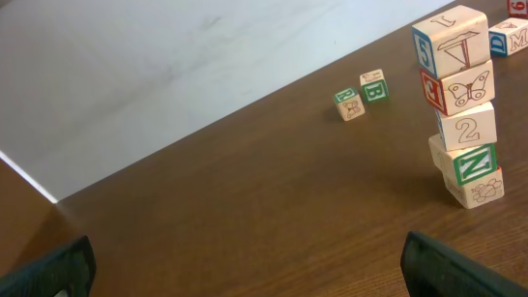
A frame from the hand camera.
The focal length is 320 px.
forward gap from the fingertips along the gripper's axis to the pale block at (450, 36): 119 mm
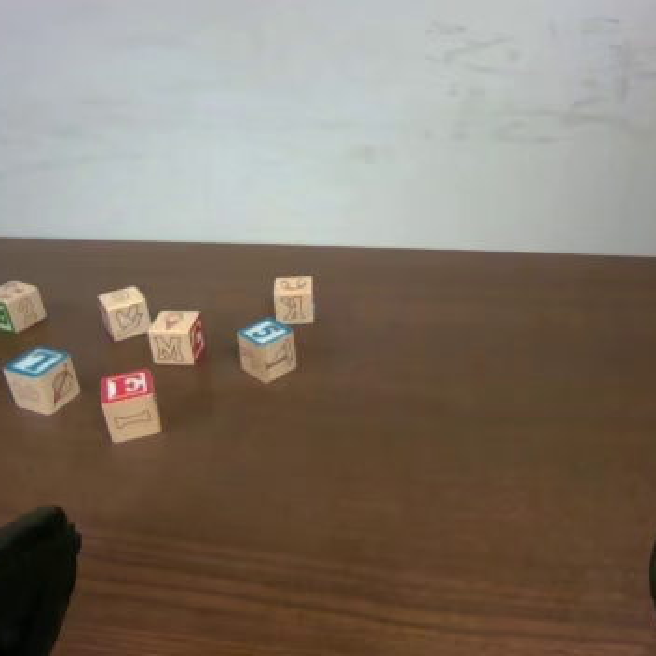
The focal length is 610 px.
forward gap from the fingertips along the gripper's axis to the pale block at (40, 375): 263 mm
